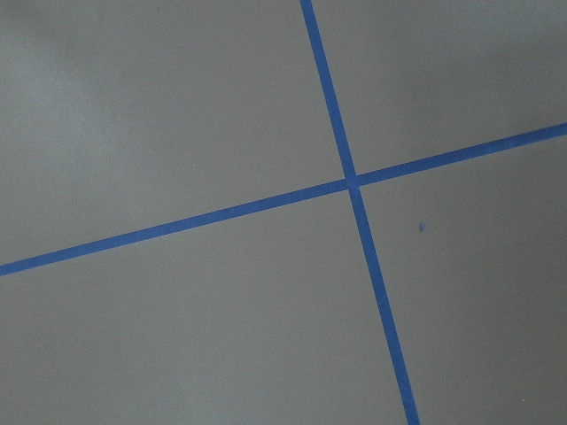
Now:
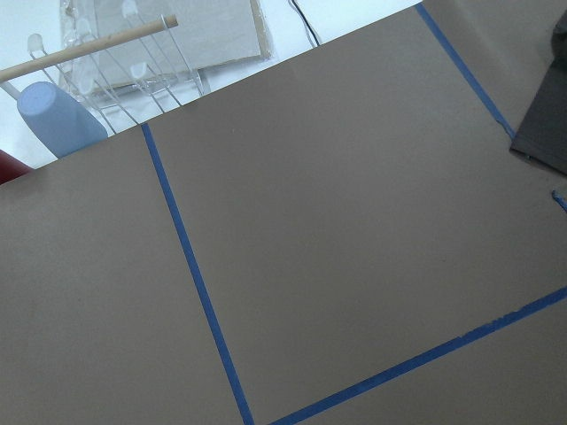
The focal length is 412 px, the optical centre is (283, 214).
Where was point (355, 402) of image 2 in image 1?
[478, 162]
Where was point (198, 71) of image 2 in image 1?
out of view
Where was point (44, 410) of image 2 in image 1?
[111, 124]
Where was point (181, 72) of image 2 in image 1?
out of view
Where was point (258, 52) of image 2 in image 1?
out of view
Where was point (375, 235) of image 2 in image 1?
out of view
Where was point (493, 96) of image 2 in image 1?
out of view
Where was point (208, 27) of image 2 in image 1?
out of view
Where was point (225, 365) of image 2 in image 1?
[328, 103]
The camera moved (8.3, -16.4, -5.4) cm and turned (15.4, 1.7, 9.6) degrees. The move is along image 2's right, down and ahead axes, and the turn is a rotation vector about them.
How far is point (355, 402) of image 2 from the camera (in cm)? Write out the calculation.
Match in image 1: (478, 162)
Lens distortion: small
Without the rotation = (478, 162) rotated by (-15.4, -1.7, -9.6) degrees = (460, 243)
Shift in y = 243 - 402 = -159 px
Pixels from centre = 243 - 214 = 29 px
Depth = (focal length × move down - pixels from centre × move ahead) / shift = (412 × (-16.4) - 29 × (-5.4)) / (-159) = (-6756.8 - (-156.6)) / (-159) = -6600.2 / (-159) = 41.5 cm
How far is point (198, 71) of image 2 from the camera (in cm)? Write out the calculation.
Match in image 1: out of view, so can't triangulate
Depth ≈ 67.4 cm
